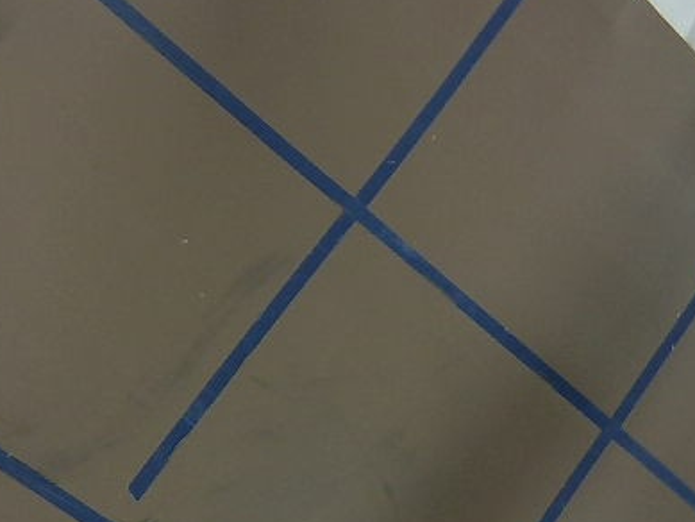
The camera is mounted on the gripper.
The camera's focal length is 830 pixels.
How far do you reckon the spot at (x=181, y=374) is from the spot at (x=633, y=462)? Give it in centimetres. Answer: Close to 31.8 centimetres.
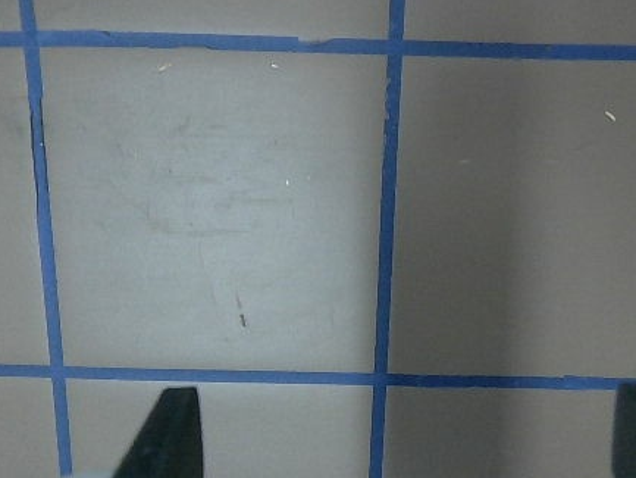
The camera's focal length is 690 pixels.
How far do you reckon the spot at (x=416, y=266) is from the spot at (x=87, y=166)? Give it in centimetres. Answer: Close to 23.9 centimetres.
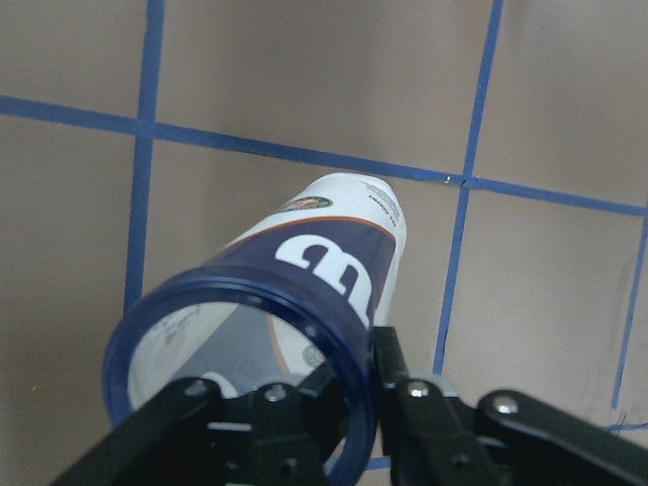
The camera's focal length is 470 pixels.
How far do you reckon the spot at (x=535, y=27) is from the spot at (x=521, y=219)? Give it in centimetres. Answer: Close to 16.0 centimetres.
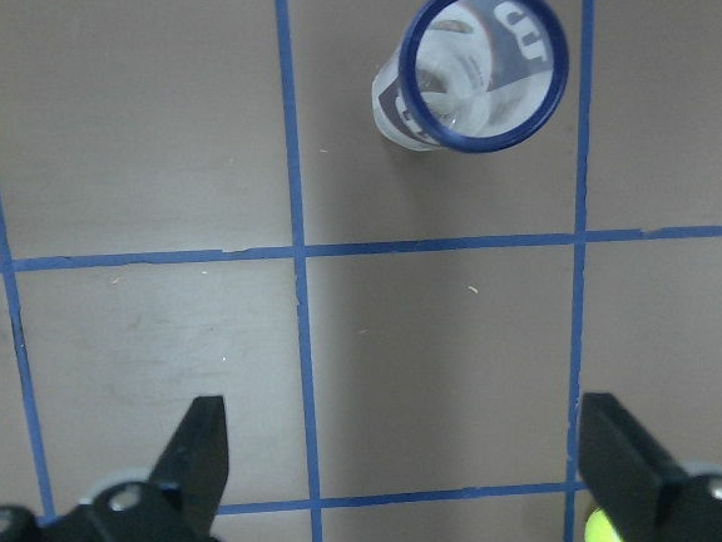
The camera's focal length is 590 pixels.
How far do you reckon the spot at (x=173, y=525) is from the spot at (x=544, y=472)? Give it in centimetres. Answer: Close to 52.4 centimetres.
